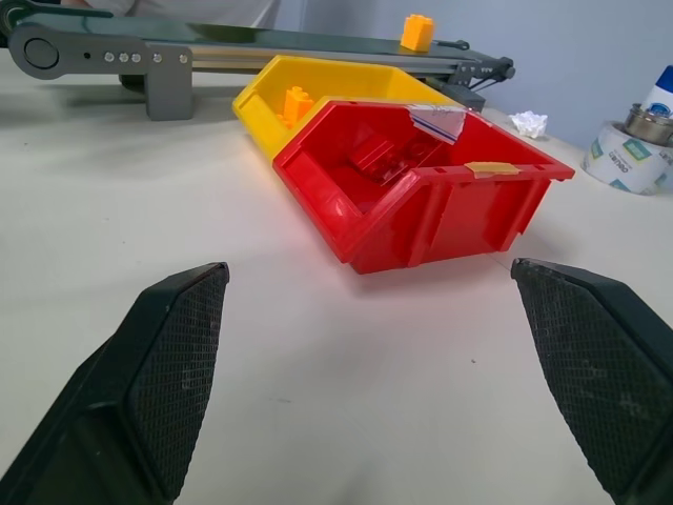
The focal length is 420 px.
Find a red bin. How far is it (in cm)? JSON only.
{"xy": [382, 179], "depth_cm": 31.5}
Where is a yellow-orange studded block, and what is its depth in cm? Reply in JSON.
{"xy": [419, 26], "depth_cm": 60.4}
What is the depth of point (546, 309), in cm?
8.8
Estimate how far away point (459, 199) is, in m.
0.265
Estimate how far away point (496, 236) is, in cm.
31.8
